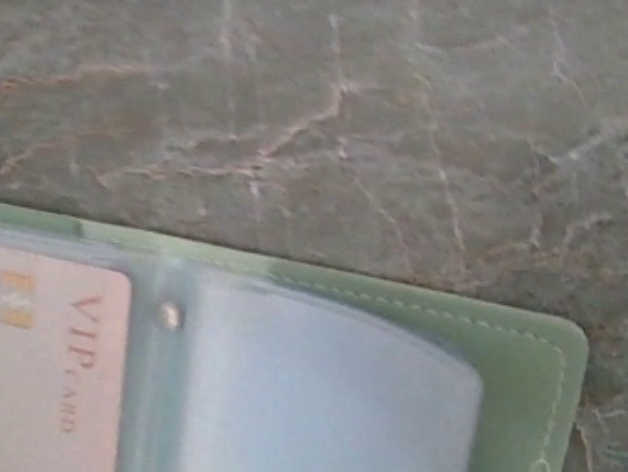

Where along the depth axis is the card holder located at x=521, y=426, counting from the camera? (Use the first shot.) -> 12.7cm
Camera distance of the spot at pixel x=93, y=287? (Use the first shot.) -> 14.6cm
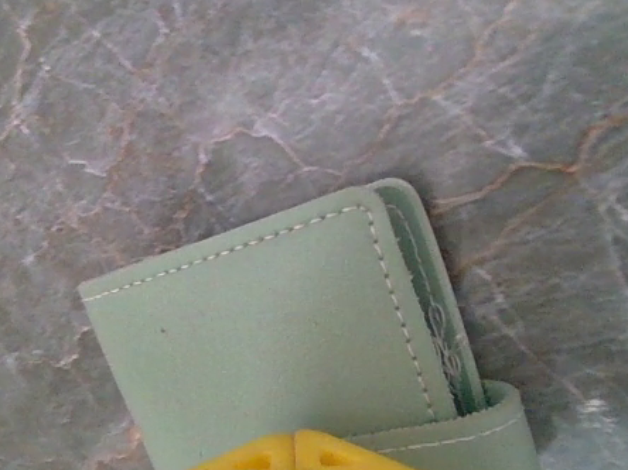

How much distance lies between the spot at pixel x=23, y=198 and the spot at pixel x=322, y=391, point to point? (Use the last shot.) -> 10.3cm
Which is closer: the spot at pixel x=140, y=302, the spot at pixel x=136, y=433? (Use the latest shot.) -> The spot at pixel x=140, y=302
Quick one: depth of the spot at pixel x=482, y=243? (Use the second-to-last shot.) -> 12.9cm
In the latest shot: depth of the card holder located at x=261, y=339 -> 10.0cm
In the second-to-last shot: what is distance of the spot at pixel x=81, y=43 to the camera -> 15.3cm
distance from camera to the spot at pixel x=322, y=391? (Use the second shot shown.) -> 9.8cm
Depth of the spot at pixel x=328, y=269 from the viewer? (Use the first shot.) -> 13.7cm
